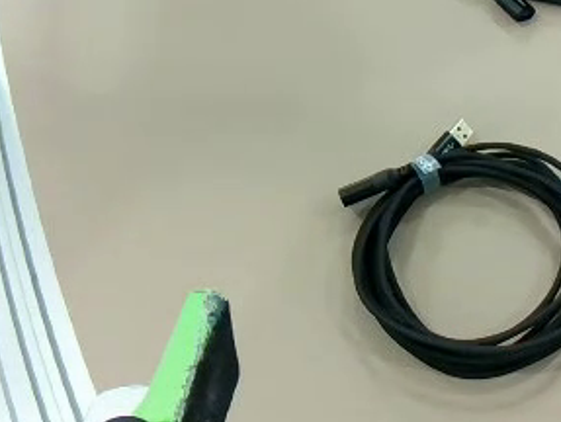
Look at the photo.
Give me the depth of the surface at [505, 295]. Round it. 35 cm
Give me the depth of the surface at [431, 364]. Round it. 34 cm
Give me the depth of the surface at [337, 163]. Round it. 42 cm
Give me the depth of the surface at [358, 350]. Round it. 36 cm
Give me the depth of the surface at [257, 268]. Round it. 40 cm
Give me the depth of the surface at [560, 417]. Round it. 31 cm
